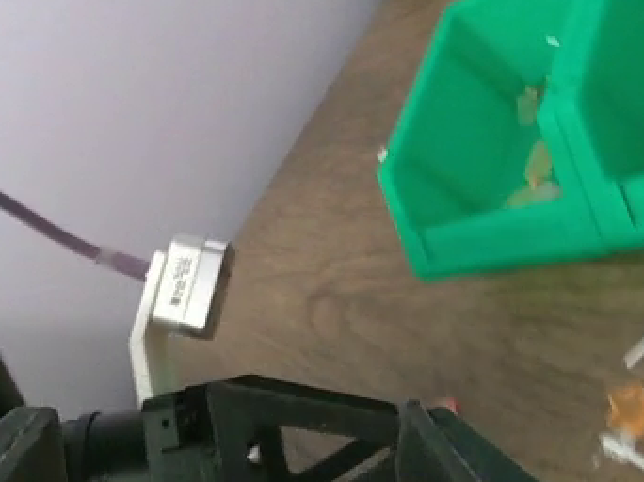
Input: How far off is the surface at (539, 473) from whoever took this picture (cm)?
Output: Roughly 34.3 cm.
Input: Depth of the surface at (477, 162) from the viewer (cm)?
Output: Maybe 46.8 cm.
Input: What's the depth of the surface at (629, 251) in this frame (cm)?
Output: Roughly 37.5 cm.
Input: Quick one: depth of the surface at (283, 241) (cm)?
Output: Its depth is about 67.6 cm.
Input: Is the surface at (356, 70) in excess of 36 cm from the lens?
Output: yes
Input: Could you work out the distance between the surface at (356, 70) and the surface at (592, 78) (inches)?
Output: 17.9 in or so.
